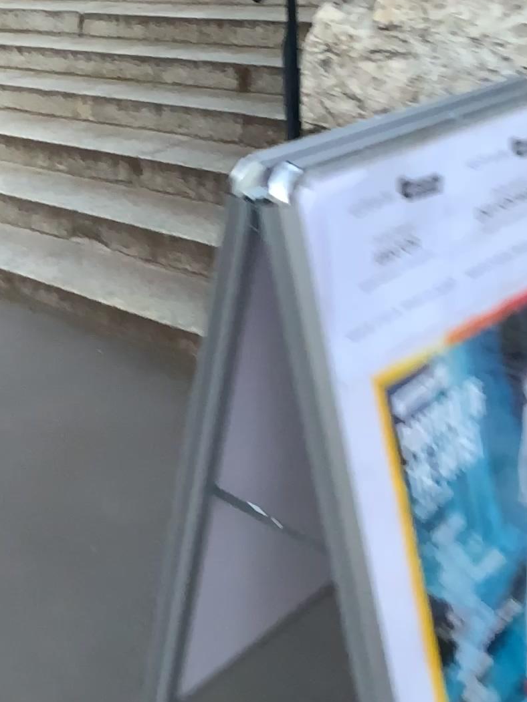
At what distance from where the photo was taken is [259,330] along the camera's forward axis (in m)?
1.18

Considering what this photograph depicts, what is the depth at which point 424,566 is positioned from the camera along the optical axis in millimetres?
1345

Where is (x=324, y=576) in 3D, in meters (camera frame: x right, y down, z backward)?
(0.09, 0.34, -1.71)

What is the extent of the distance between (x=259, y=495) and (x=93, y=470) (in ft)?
4.82

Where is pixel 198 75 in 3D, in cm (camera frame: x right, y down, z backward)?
(-28, -120, -454)

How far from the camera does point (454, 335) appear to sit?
124 cm

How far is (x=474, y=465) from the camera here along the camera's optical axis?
1349 mm

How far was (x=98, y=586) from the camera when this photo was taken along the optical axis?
2354 millimetres

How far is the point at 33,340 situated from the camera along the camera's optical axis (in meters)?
3.48

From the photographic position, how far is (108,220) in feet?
12.9

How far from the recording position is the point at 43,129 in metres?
4.58

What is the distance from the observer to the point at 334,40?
8.28 ft

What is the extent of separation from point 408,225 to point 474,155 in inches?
5.0

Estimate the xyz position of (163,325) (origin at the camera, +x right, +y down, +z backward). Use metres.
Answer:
(-0.32, -0.08, -3.41)
